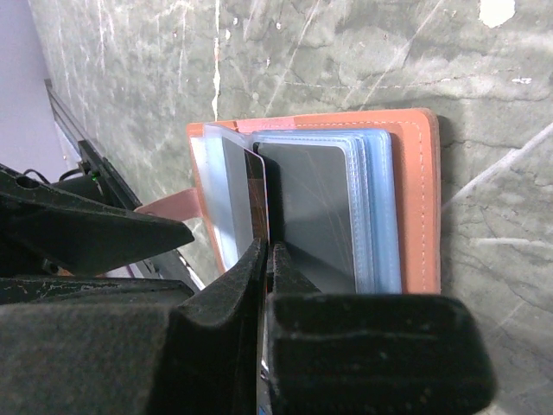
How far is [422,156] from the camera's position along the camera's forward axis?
91 mm

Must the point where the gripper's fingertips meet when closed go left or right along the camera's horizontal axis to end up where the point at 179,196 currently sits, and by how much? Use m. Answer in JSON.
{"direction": "left", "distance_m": 0.065}

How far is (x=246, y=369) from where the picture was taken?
0.217 feet

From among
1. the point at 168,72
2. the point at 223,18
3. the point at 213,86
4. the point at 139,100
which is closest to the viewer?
the point at 223,18

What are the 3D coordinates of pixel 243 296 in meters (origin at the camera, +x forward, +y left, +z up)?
(0.084, 0.010, -0.023)

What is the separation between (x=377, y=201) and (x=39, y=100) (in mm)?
678

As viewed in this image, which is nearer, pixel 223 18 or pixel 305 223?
pixel 305 223

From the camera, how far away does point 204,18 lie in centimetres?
16.4

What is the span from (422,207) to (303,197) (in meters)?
0.045

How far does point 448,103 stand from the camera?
90mm

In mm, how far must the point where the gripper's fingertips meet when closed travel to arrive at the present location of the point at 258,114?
59

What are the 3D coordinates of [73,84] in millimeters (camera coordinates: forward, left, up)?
(423, 263, 152)

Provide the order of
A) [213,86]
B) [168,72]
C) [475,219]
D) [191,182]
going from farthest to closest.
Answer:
1. [191,182]
2. [168,72]
3. [213,86]
4. [475,219]

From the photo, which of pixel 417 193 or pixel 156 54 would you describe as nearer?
pixel 417 193

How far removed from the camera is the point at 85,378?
29 mm

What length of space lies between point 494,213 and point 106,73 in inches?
13.12

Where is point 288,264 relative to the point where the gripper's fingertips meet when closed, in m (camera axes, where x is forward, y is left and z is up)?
(-0.039, -0.005, -0.003)

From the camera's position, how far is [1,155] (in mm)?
585

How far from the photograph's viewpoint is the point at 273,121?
0.143 metres

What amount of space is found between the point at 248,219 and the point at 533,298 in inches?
4.44

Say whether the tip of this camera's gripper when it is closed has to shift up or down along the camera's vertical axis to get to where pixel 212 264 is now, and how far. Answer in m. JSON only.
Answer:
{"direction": "down", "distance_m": 0.027}

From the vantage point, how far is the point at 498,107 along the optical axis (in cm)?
8.1

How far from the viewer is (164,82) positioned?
8.66 inches

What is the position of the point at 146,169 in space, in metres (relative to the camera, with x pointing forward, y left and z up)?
(0.307, 0.124, 0.032)

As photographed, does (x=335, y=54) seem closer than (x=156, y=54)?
Yes

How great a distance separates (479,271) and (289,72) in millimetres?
96
